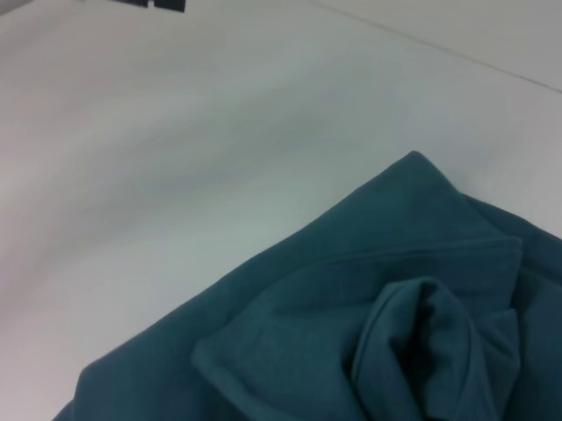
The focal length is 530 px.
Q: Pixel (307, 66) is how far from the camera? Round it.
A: Roughly 46 centimeters
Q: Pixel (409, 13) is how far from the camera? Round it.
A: Roughly 50 centimeters
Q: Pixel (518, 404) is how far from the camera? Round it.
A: Roughly 21 centimeters
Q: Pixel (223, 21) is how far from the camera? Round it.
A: Roughly 55 centimeters
